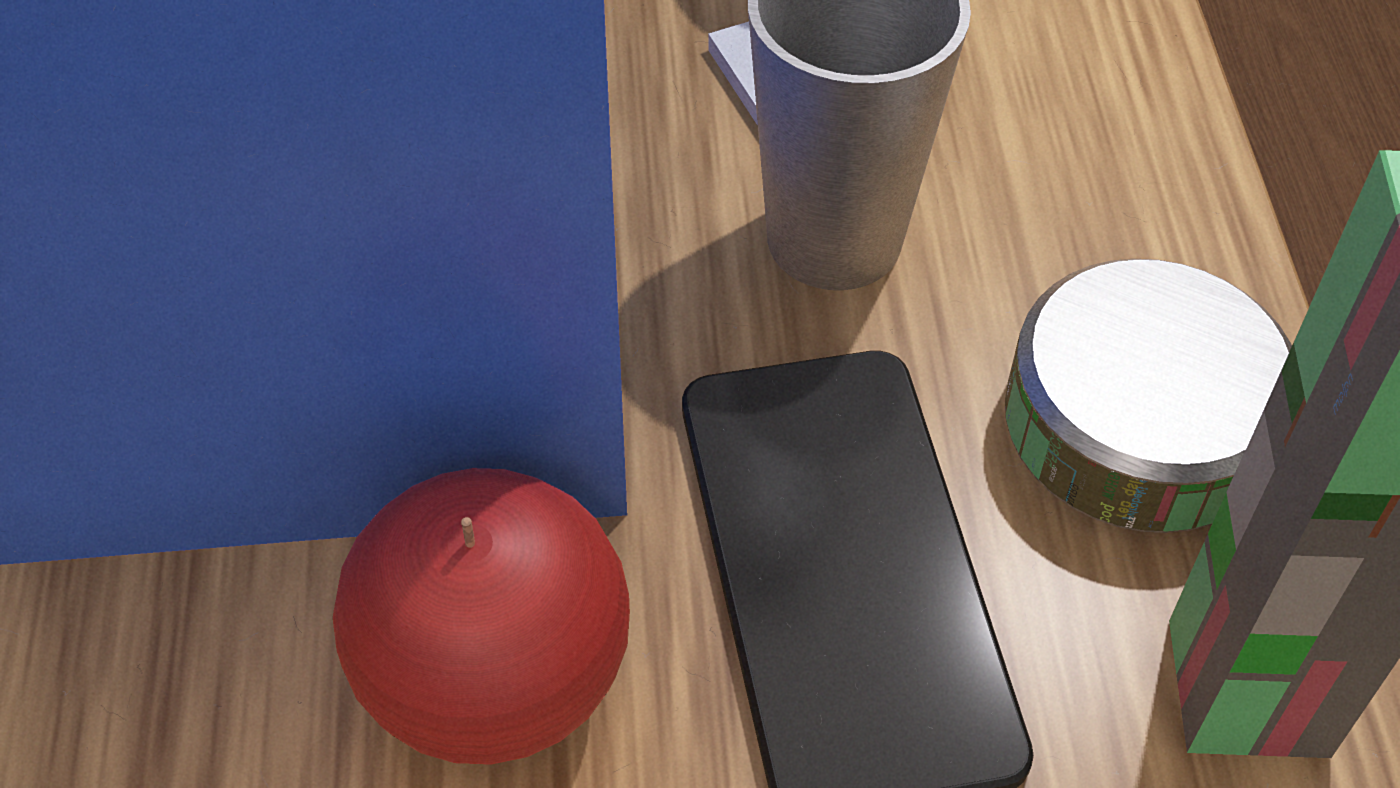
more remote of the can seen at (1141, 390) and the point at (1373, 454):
the can seen at (1141, 390)
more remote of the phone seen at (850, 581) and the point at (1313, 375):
the phone seen at (850, 581)
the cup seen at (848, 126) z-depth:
522 mm
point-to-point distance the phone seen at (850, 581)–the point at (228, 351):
187 mm
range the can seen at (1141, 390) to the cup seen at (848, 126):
116 mm
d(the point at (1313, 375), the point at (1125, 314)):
146 mm
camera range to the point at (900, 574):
520 mm
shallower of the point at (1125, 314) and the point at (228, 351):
the point at (228, 351)
